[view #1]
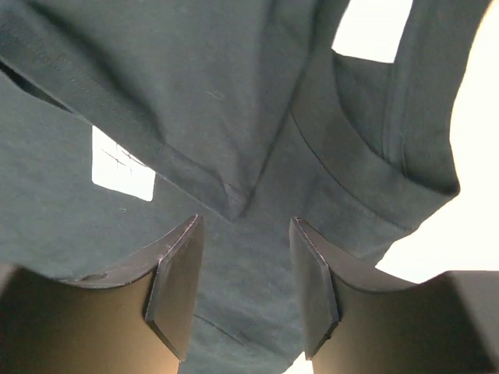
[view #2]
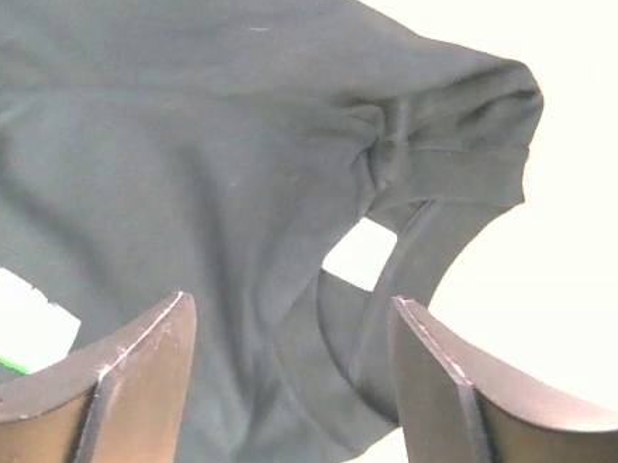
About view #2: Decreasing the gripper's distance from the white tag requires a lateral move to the left.
